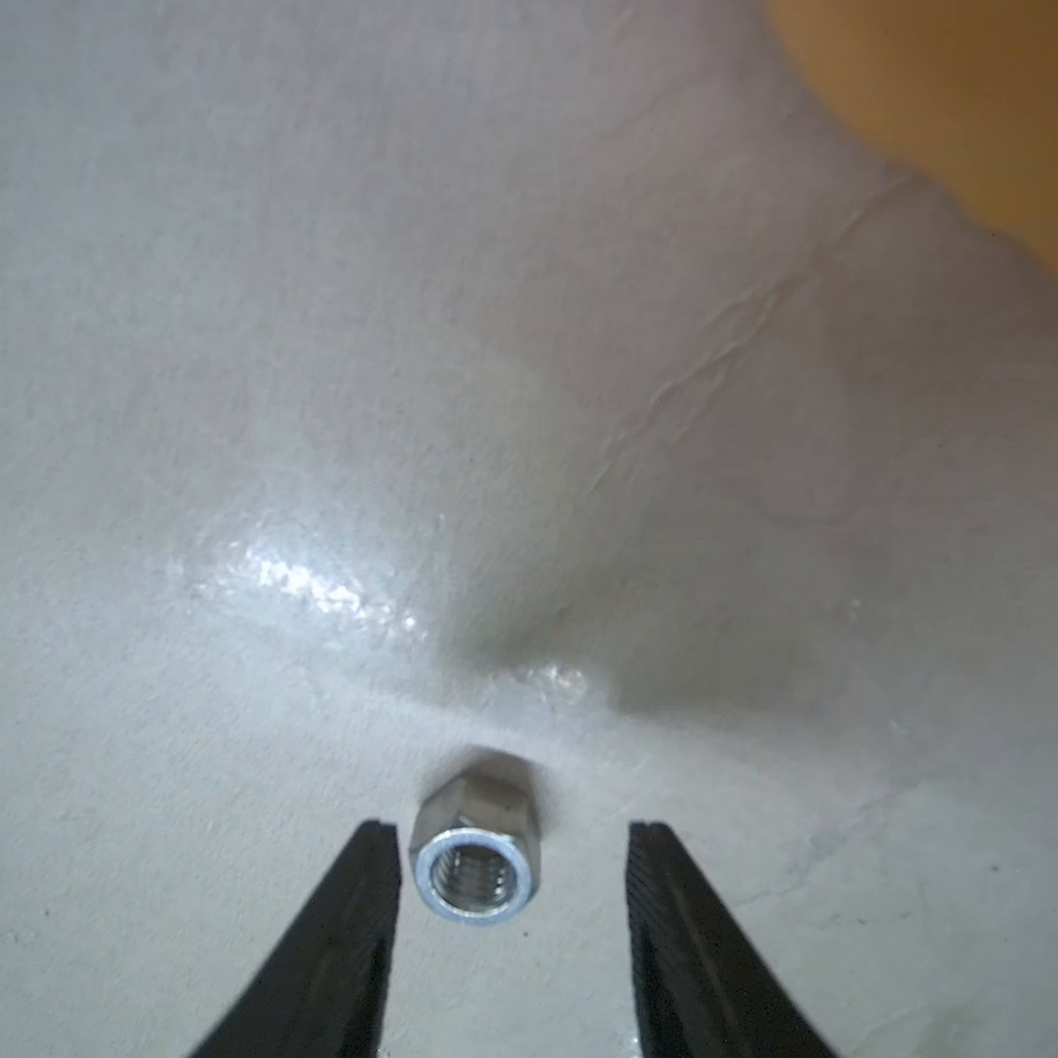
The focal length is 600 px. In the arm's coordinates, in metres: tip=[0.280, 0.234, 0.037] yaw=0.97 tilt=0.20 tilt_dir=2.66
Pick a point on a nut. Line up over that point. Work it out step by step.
Nut: pixel (479, 831)
Spot straight below the gripper: (519, 749)
Error right in the image ≈ -0.007 m
Error up in the image ≈ -0.009 m
Image right, in the arm's axes = (cos(yaw), sin(yaw)) = (cos(0.97), sin(0.97)) = (0.565, 0.825)
Image up, in the arm's axes = (-sin(yaw), cos(yaw)) = (-0.825, 0.565)
Move = error right × image right + error up × image up = -0.007 × (0.565, 0.825) + (-0.009) × (-0.825, 0.565) = (0.003, -0.011) m
New position = tip + move = (0.280, 0.234) + (0.003, -0.011) = (0.283, 0.223) m
Length of the move = √(0.003² + (-0.011)²) = 0.011 m
Lined up to begin with (within 0.02 m)? 0.011 < 0.02, so yes
